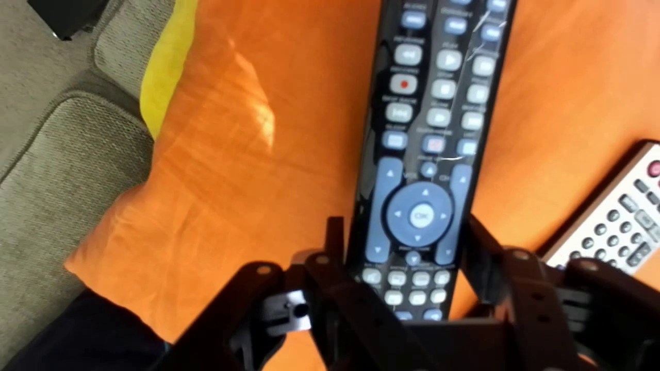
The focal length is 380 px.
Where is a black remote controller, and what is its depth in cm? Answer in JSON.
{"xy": [443, 36], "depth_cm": 12.7}
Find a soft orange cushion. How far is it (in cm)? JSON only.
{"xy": [237, 199], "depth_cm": 20.0}
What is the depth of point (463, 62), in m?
0.13
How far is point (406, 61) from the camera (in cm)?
13.0
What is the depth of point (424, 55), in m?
0.13
